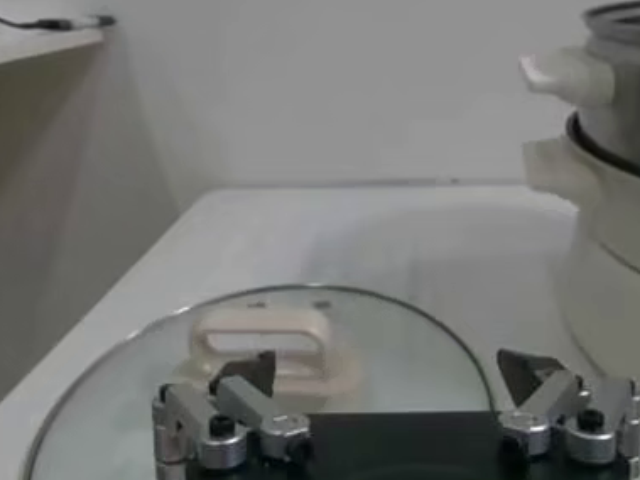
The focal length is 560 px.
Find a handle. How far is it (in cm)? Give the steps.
Position in the image: (566, 75)
Edges: (524, 76), (613, 76)
Apparent size = 613 - 524 = 89 px
True size: about 4.8 cm
Depth = focal length * true size / apparent size = 560 * 4.8 / 89 = 30.2 cm
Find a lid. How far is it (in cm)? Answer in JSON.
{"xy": [90, 465], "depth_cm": 32.5}
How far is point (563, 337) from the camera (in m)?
0.411
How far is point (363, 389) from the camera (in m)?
0.369
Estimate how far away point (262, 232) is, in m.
0.604
